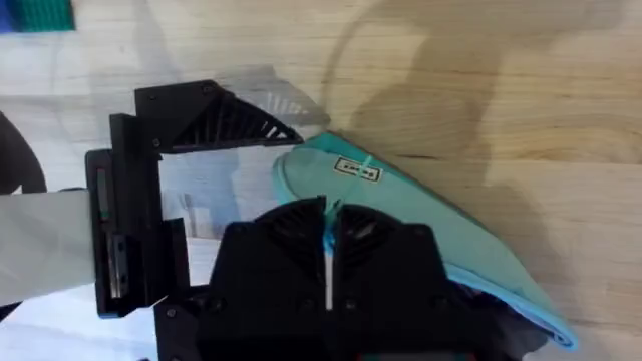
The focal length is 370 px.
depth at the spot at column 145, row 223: 0.225 m
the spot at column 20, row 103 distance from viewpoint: 0.369 m
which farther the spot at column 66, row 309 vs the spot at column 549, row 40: the spot at column 66, row 309
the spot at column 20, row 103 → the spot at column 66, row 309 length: 0.236 m
